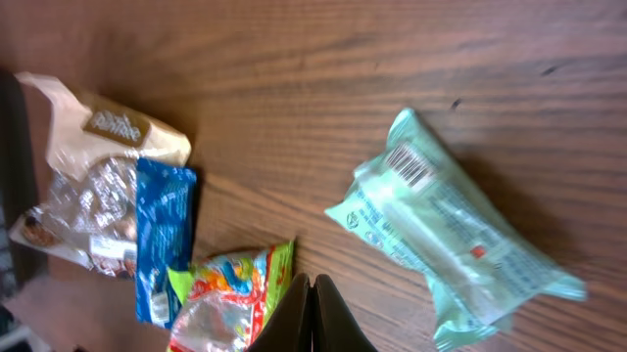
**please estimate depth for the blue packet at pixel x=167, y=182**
0.284 metres

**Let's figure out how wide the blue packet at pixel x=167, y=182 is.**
0.048 metres

